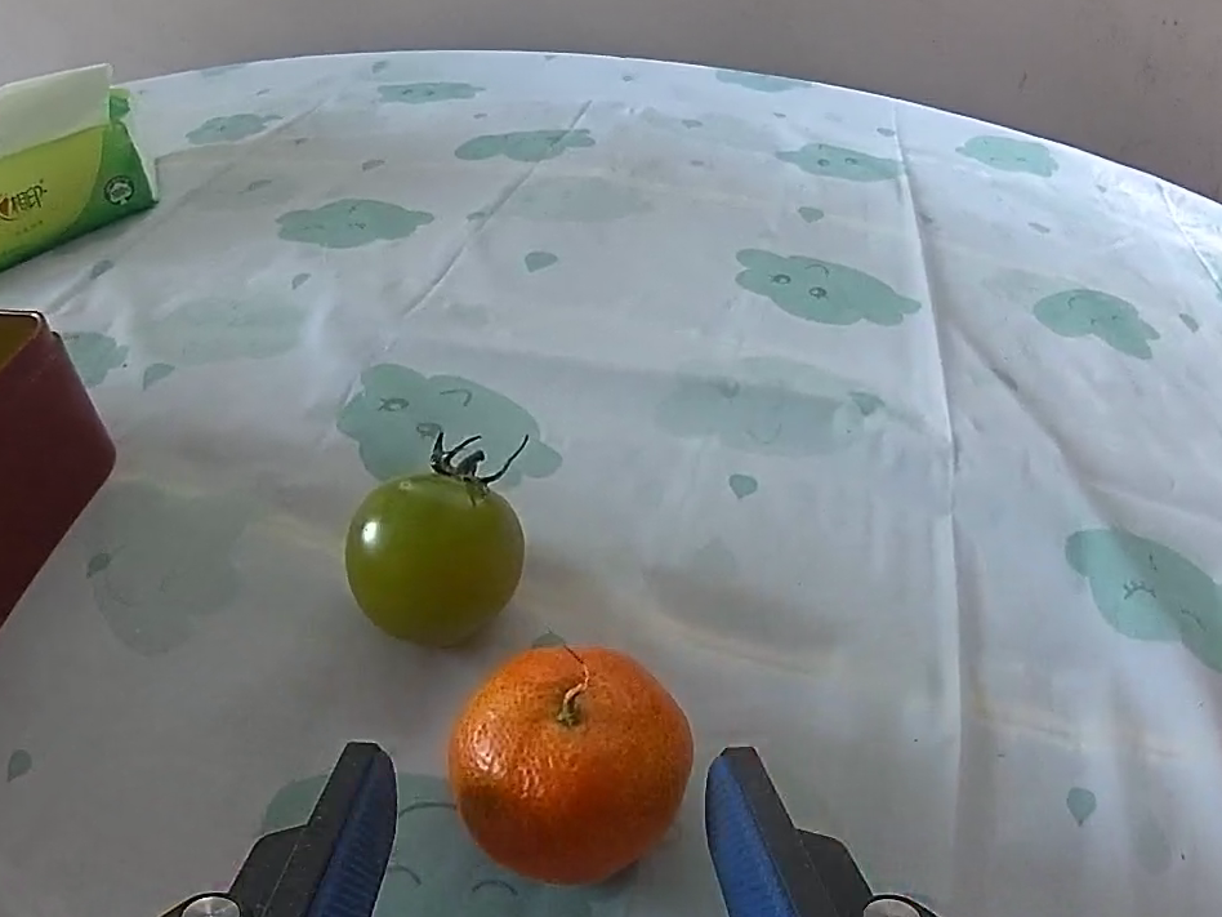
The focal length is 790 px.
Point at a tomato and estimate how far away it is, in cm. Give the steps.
Location: (431, 553)
Edges: (369, 618), (494, 493)
Apparent size = sqrt((494 - 369)**2 + (618 - 493)**2) = 177 px
Physical size ~ 3.5 cm
Distance from the camera = focal length * physical size / apparent size = 790 * 3.5 / 177 = 15.6 cm
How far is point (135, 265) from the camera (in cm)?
29.8
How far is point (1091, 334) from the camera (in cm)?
24.0
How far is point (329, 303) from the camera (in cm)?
25.6
